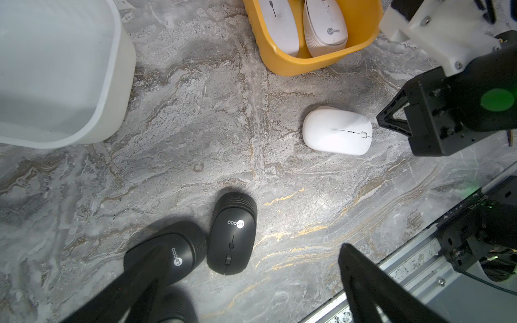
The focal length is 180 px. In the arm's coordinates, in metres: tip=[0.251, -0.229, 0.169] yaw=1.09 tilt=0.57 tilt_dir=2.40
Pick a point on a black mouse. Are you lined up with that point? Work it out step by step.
Black mouse: pixel (234, 225)
Spot straight below the gripper: (238, 208)
Gap right in the image ≈ -0.005 m
Gap up in the image ≈ -0.019 m
Image right, in the arm's axes = (cos(yaw), sin(yaw)) = (cos(1.09), sin(1.09)) = (0.462, 0.887)
Image up, in the arm's axes = (-sin(yaw), cos(yaw)) = (-0.887, 0.462)
Move = gap right × image right + gap up × image up = -0.005 × (0.462, 0.887) + (-0.019) × (-0.887, 0.462) = (0.015, -0.013) m
New position = tip + move = (0.251, -0.229) + (0.015, -0.013) = (0.266, -0.242) m
Length of the move = √(0.015² + (-0.013)²) = 0.01985 m
Lined up (within 0.02 m)? 0.01985 < 0.02, so yes
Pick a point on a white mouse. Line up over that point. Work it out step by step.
White mouse: pixel (336, 130)
Spot straight below the gripper: (238, 208)
Gap right in the image ≈ 0.139 m
Gap up in the image ≈ 0.095 m
Image right, in the arm's axes = (cos(yaw), sin(yaw)) = (cos(1.09), sin(1.09)) = (0.462, 0.887)
Image up, in the arm's axes = (-sin(yaw), cos(yaw)) = (-0.887, 0.462)
Move = gap right × image right + gap up × image up = 0.139 × (0.462, 0.887) + 0.095 × (-0.887, 0.462) = (-0.020, 0.167) m
New position = tip + move = (0.251, -0.229) + (-0.020, 0.167) = (0.231, -0.062) m
Length of the move = √((-0.020)² + 0.167²) = 0.168 m
Lined up already (within 0.02 m)? 0.168 ≥ 0.02, so no
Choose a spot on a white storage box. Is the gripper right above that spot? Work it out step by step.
White storage box: pixel (69, 57)
Spot straight below the gripper: (238, 208)
Gap right in the image ≈ -0.212 m
Gap up in the image ≈ 0.175 m
Image right, in the arm's axes = (cos(yaw), sin(yaw)) = (cos(1.09), sin(1.09)) = (0.462, 0.887)
Image up, in the arm's axes = (-sin(yaw), cos(yaw)) = (-0.887, 0.462)
Move = gap right × image right + gap up × image up = -0.212 × (0.462, 0.887) + 0.175 × (-0.887, 0.462) = (-0.253, -0.107) m
New position = tip + move = (0.251, -0.229) + (-0.253, -0.107) = (-0.002, -0.336) m
Length of the move = √((-0.253)² + (-0.107)²) = 0.275 m
Lined up (within 0.02 m)? 0.275 ≥ 0.02, so no
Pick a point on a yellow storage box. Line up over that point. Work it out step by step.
Yellow storage box: pixel (361, 11)
Spot straight below the gripper: (238, 208)
Gap right in the image ≈ 0.164 m
Gap up in the image ≈ 0.243 m
Image right, in the arm's axes = (cos(yaw), sin(yaw)) = (cos(1.09), sin(1.09)) = (0.462, 0.887)
Image up, in the arm's axes = (-sin(yaw), cos(yaw)) = (-0.887, 0.462)
Move = gap right × image right + gap up × image up = 0.164 × (0.462, 0.887) + 0.243 × (-0.887, 0.462) = (-0.140, 0.258) m
New position = tip + move = (0.251, -0.229) + (-0.140, 0.258) = (0.111, 0.029) m
Length of the move = √((-0.140)² + 0.258²) = 0.294 m
Lined up already (within 0.02 m)? 0.294 ≥ 0.02, so no
